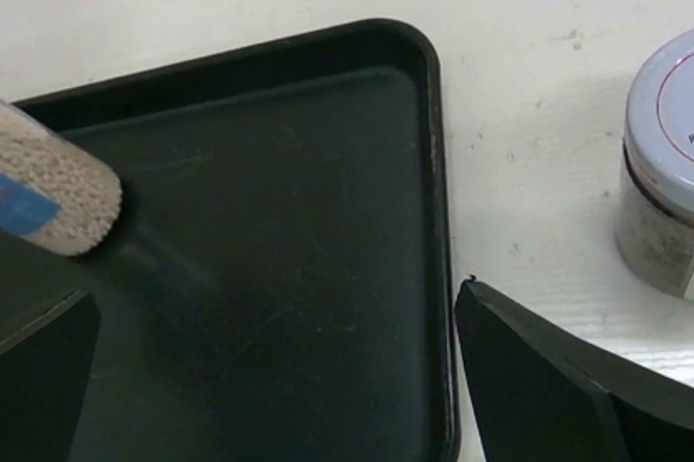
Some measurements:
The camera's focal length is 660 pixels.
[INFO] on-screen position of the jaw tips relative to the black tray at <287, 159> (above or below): Below.
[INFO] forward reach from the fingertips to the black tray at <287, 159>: 169 mm.
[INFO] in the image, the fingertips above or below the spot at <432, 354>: Above.
